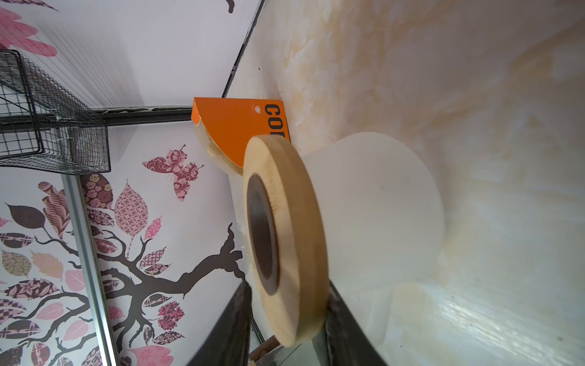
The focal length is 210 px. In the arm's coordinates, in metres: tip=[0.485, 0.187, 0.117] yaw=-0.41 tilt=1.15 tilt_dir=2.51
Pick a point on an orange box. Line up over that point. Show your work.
Orange box: pixel (228, 121)
Where the gripper would land: (282, 290)
Error right in the picture ≈ -0.178 m
Error up in the picture ≈ 0.066 m
Picture right, in the arm's axes = (cos(yaw), sin(yaw)) = (cos(-0.41), sin(-0.41)) = (0.917, -0.399)
Picture up, in the arm's axes = (-sin(yaw), cos(yaw)) = (0.399, 0.917)
Move = error right × picture right + error up × picture up = -0.178 × (0.917, -0.399) + 0.066 × (0.399, 0.917) = (-0.137, 0.132) m
New position = tip + move = (0.485, 0.187) + (-0.137, 0.132) = (0.348, 0.319) m
Length of the move = √((-0.137)² + 0.132²) = 0.190 m
Lined up before the move (within 0.02 m)? 0.190 ≥ 0.02, so no
